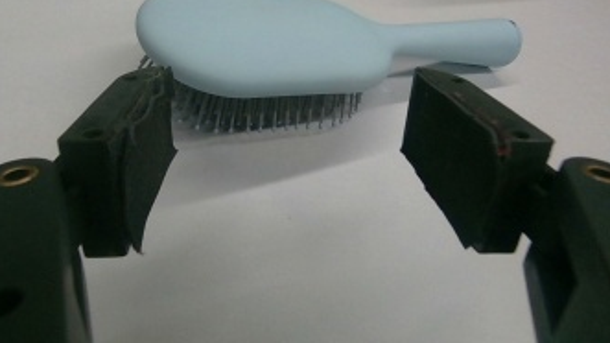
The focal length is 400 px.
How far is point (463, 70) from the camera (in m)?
0.253
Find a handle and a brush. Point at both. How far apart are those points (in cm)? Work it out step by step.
Handle: at (474, 43), depth ≈ 23.2 cm
Brush: at (275, 58), depth ≈ 16.1 cm
Offset in the image plane ≈ 11.9 cm
Depth offset = 23.2 - 16.1 = 7.1 cm
Straight-line distance = √(offset in the image plane² + depth offset²) = √(11.9² + 7.1²) = 13.9 cm
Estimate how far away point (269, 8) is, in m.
0.180
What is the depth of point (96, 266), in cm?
13.1
